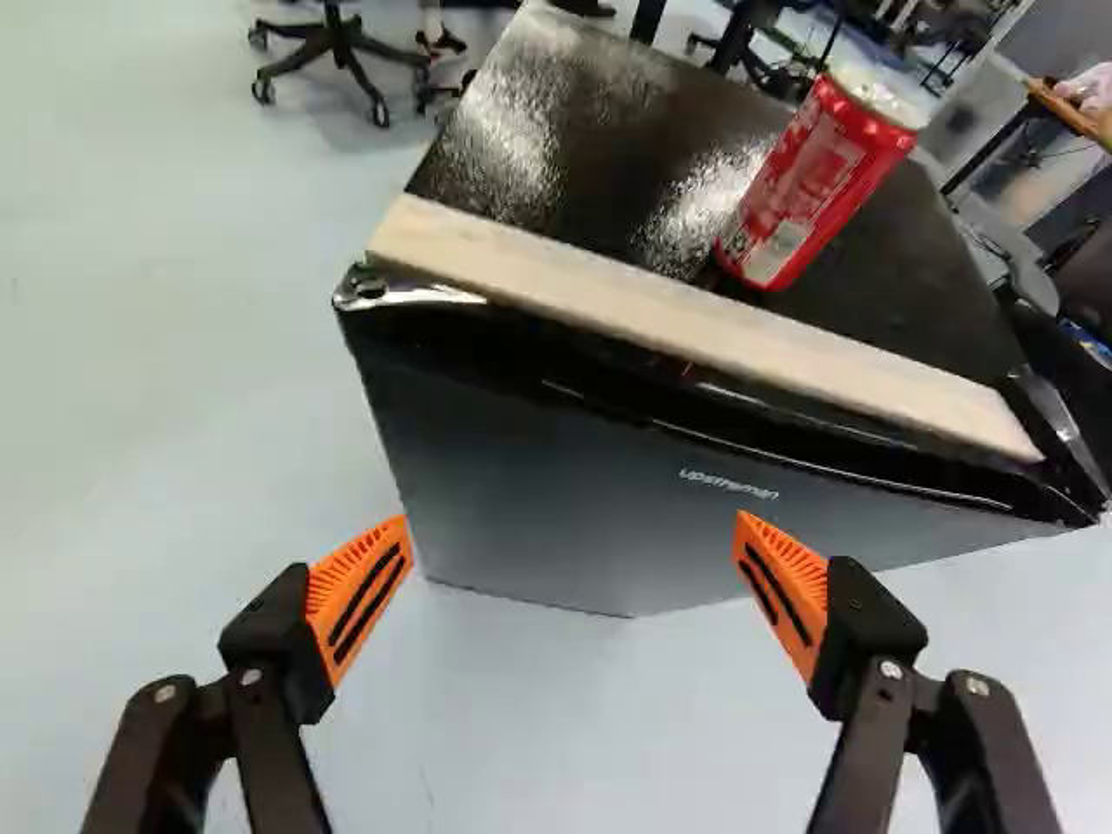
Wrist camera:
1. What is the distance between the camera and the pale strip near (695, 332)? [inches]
The pale strip near (695, 332) appears at a camera distance of 9.2 inches.
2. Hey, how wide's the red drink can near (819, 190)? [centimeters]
The breadth of the red drink can near (819, 190) is about 5.7 centimeters.
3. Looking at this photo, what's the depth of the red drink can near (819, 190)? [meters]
The estimated depth of the red drink can near (819, 190) from the camera is 0.215 meters.
